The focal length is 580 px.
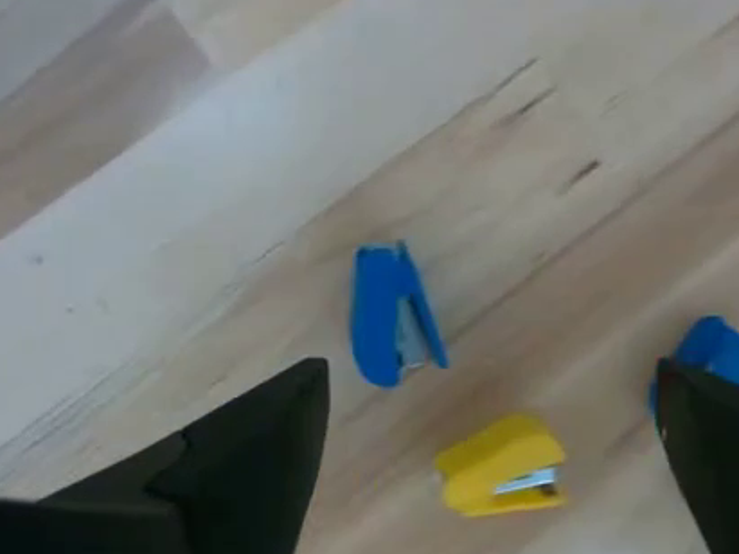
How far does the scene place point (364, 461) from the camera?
18.4 centimetres

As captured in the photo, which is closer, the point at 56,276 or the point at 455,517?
the point at 56,276

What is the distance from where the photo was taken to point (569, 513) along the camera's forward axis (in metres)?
0.19

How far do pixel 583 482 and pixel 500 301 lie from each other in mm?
72

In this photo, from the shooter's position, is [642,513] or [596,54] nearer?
[596,54]

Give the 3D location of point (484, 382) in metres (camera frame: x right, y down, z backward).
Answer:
(0.037, 0.034, -0.183)

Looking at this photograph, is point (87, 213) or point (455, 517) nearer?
point (87, 213)

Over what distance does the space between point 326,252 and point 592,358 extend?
0.304 feet

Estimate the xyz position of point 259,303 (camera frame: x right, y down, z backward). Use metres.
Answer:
(-0.031, 0.008, -0.174)

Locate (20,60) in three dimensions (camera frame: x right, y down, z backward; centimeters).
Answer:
(-8.8, -5.5, -16.0)

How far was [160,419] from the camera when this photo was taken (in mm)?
177

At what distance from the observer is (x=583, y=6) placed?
0.17 metres

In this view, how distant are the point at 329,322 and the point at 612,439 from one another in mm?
104

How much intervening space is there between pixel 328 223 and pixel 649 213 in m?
0.10

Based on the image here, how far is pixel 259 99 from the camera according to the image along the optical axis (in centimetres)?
16.5

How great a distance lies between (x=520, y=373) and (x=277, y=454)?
0.388 feet

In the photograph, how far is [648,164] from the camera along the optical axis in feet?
0.57

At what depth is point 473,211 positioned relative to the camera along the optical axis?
6.84 inches

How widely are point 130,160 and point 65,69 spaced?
2.7 centimetres

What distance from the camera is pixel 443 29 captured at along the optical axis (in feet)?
0.54

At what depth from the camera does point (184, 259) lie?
171mm
